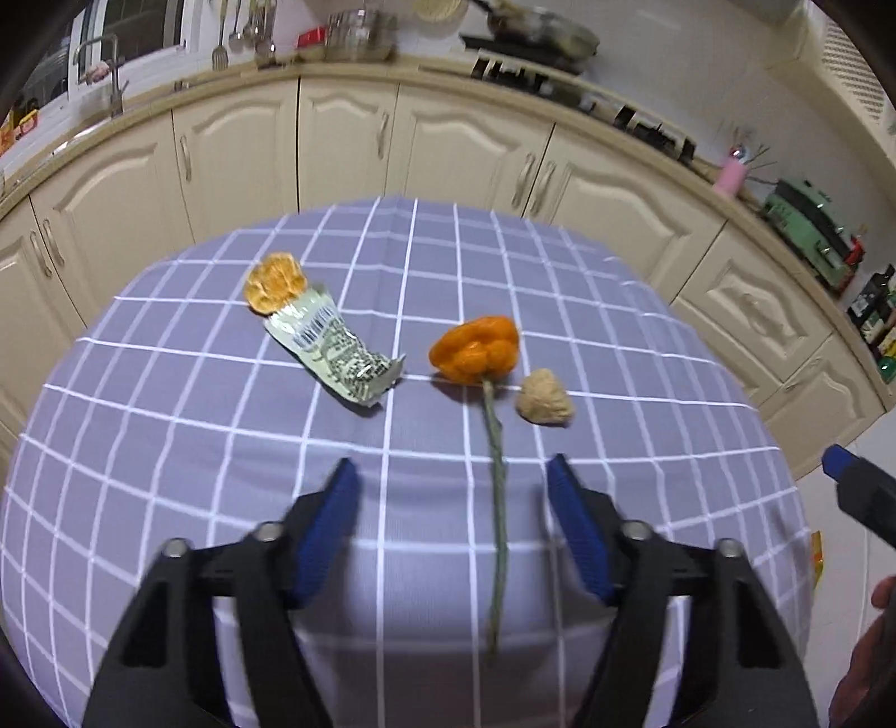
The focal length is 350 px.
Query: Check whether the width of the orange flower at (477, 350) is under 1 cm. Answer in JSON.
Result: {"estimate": false}
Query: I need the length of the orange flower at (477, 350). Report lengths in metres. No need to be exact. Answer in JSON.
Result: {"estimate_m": 0.04}
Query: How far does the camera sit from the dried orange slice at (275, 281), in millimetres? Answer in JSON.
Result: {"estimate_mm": 167}
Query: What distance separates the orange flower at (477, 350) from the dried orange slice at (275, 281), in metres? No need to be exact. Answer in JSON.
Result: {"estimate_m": 0.12}
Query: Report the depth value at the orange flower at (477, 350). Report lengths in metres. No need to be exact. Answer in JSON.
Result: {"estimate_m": 0.14}
